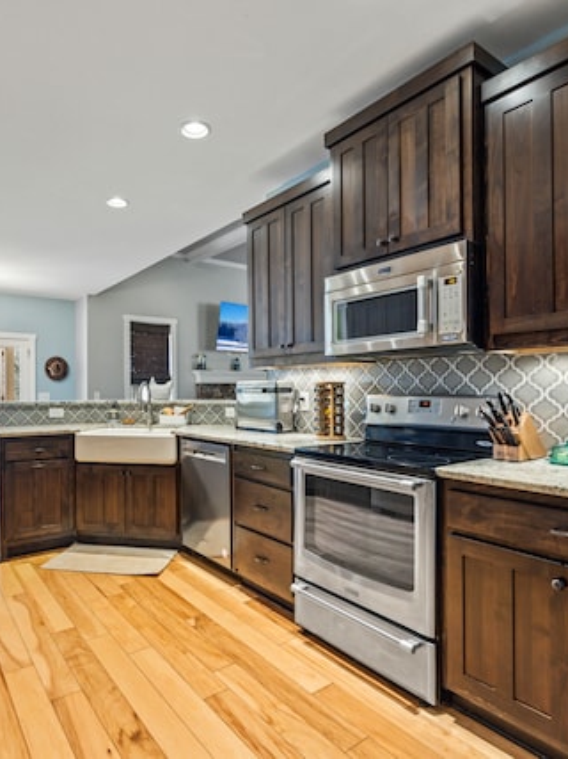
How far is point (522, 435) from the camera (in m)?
1.950
